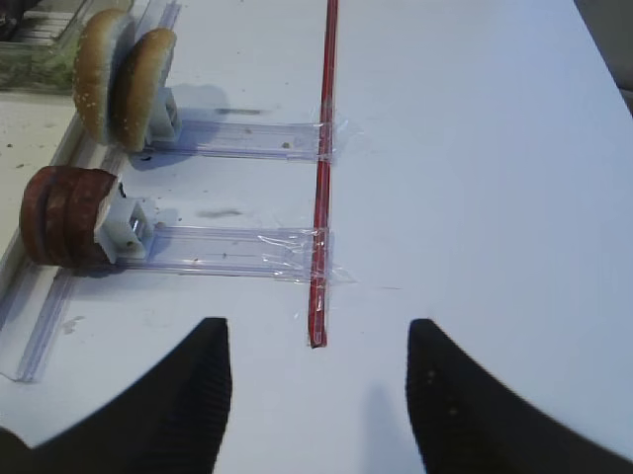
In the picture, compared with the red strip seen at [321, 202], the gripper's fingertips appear lower.
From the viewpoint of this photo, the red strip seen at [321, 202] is 36.4 cm away.
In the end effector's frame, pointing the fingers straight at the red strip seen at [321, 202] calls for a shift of 0.4 cm to the right and 4.6 cm down.
